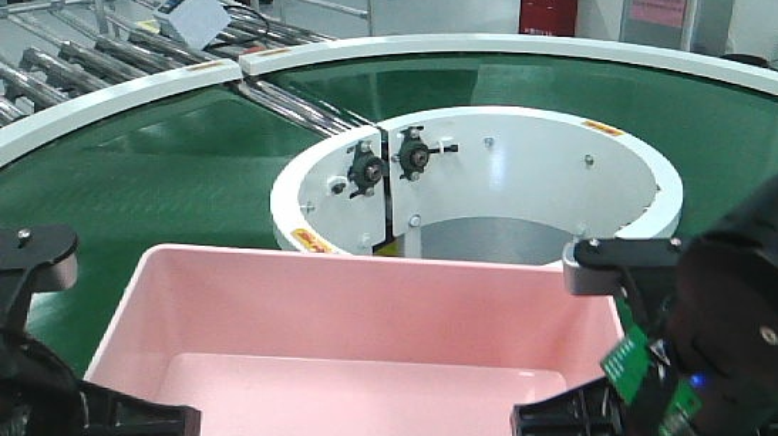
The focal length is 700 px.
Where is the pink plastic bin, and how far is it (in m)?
(339, 391), 0.514 m
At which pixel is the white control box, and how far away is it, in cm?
(188, 10), 199.5 cm
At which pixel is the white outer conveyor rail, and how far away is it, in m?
(33, 132), 1.259 m
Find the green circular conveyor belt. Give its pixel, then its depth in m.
(205, 171), 1.194 m
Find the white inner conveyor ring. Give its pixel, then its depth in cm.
(497, 182), 140.8 cm
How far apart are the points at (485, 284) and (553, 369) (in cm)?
10.3
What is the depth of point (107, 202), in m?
1.11
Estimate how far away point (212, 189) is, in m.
1.14
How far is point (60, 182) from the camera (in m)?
1.17
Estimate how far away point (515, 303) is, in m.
0.52
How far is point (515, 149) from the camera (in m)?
1.36
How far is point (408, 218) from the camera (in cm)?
137.5
